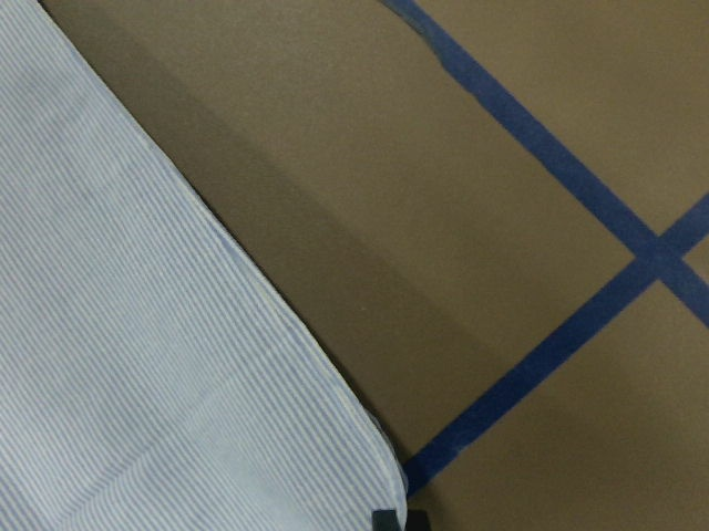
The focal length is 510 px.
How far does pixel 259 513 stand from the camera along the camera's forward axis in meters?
0.18

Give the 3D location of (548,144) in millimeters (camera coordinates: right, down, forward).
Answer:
(68, -42, 181)

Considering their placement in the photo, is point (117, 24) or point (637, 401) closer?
point (637, 401)

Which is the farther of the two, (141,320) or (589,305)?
(141,320)

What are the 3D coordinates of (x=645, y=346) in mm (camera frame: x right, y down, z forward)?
(98, 28, 173)

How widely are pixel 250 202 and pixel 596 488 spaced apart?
160 millimetres

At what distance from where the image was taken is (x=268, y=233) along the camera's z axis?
0.644ft

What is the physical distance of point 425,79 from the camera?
0.622 ft

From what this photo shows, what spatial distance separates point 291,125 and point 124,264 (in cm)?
8.5

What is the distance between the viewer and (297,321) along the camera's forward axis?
190 mm

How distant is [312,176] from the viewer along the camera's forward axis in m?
0.20

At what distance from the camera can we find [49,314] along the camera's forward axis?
0.670 feet

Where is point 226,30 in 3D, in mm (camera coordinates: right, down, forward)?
(-51, -93, 203)

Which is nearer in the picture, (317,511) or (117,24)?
(317,511)

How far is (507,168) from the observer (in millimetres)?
183

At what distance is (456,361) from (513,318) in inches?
0.99

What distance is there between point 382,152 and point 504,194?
47 millimetres

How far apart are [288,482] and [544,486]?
0.09 meters

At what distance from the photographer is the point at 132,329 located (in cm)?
19.8

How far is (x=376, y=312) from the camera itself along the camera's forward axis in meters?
0.19

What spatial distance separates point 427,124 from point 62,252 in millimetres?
152
